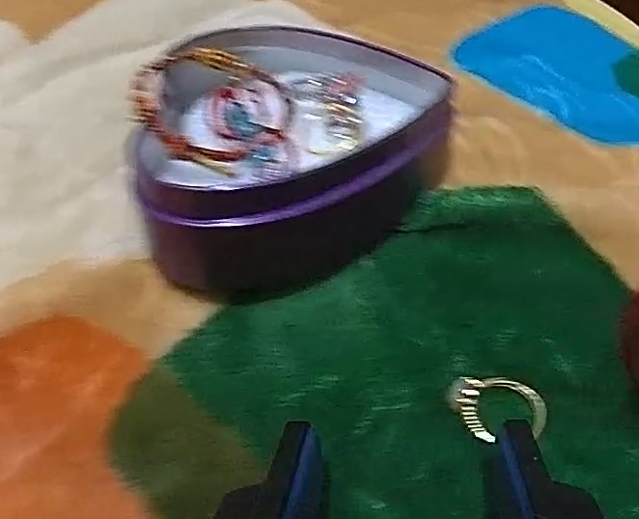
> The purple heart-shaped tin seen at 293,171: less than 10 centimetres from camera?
No.
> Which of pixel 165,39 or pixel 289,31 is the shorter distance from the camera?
Pixel 289,31.
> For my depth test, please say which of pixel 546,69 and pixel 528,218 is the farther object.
Pixel 546,69.
